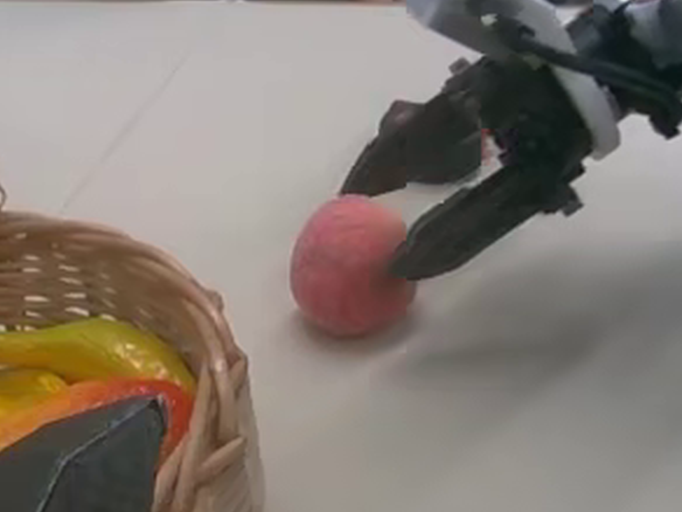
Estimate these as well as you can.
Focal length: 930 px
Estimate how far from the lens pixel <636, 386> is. About 0.382 m
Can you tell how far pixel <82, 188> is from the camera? About 0.565 m
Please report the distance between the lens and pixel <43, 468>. About 0.074 m
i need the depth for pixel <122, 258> About 0.327 m
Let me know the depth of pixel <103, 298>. About 0.336 m
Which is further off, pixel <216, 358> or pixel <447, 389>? Pixel <447, 389>
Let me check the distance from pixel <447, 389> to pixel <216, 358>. About 0.167 m
